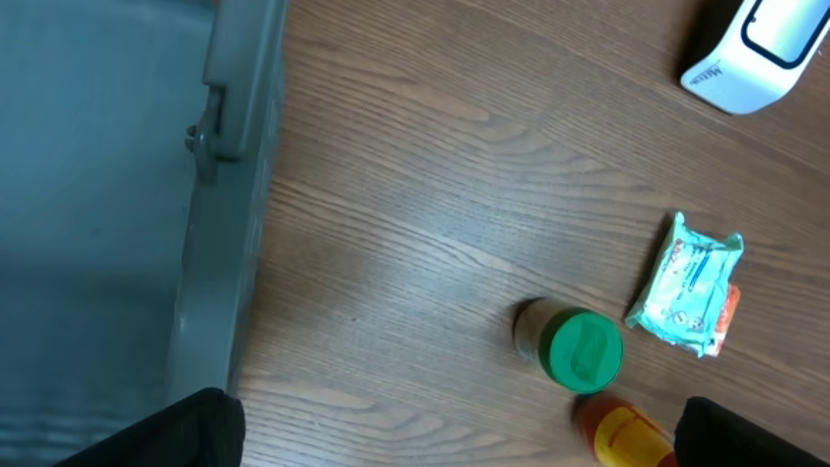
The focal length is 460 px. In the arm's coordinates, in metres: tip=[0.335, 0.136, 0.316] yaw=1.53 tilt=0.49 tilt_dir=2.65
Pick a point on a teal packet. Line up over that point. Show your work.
Teal packet: pixel (676, 310)
Spot straight below the gripper: (369, 285)
Offset right in the image ≈ 0.289 m
Offset up in the image ≈ -0.024 m
Image right, in the arm's axes = (cos(yaw), sin(yaw)) = (cos(1.53), sin(1.53)) = (0.041, 0.999)
Image up, in the arm's axes = (-sin(yaw), cos(yaw)) = (-0.999, 0.041)
Move = offset right × image right + offset up × image up = 0.289 × (0.041, 0.999) + (-0.024) × (-0.999, 0.041) = (0.036, 0.288) m
Target = tip + move = (0.335, 0.136) + (0.036, 0.288) = (0.371, 0.424) m
Distance to move = √(0.036² + 0.288²) = 0.290 m
Lined up already (within 0.02 m)? 0.290 ≥ 0.02, so no
